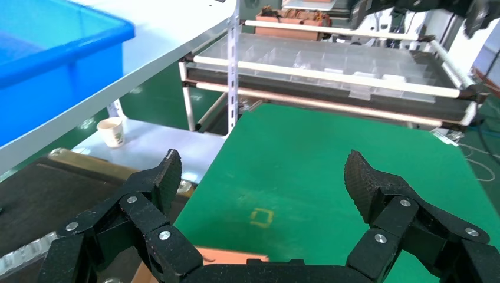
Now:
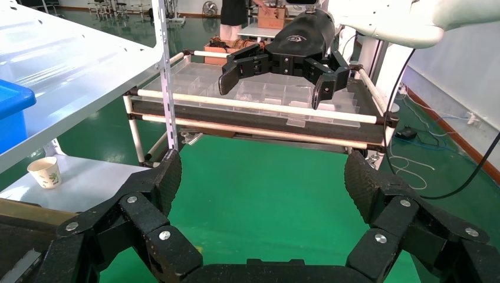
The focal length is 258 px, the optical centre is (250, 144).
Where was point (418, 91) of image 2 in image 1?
[489, 71]
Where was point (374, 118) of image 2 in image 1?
[456, 91]
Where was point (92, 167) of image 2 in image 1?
[152, 130]
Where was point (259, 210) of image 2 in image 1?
[328, 180]
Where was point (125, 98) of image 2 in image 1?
[181, 64]
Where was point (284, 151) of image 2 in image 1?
[350, 123]
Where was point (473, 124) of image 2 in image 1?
out of view
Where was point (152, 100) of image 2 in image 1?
[206, 68]
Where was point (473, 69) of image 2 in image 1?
out of view
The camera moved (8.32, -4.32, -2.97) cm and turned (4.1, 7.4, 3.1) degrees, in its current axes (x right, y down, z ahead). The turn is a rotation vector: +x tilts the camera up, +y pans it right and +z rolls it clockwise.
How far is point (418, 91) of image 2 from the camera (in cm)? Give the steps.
Same point in image 1: (489, 71)
Lens distortion: small
With the camera's turn undone = (489, 71) rotated by (-4.1, -7.4, -3.1) degrees = (427, 86)
Shift in x = 427 - 418 = 9 px, too small to triangulate
Depth by eye ≈ 302.5 cm
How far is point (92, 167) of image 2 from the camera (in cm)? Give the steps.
Same point in image 1: (152, 130)
Lens distortion: small
With the camera's turn undone = (152, 130) rotated by (-4.1, -7.4, -3.1) degrees = (112, 155)
Shift in x = 112 - 92 = 20 px
Pixels from centre = 112 - 250 = -138 px
Depth = (focal length × move right - pixels from centre × move ahead) / shift = (258 × 8.32 - (-138) × (-2.97)) / 20 = (2146.56 - 409.86) / 20 = 1736.7 / 20 = 86.8 cm
